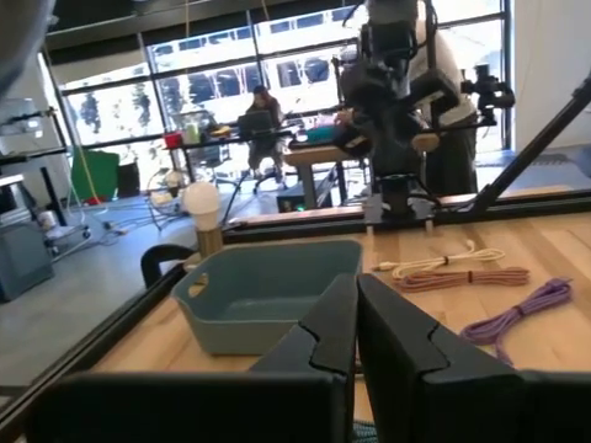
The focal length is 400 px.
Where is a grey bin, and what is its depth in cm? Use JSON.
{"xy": [266, 282], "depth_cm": 54.1}
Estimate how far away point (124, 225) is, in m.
4.39
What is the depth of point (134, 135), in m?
4.72
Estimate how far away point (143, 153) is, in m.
4.75
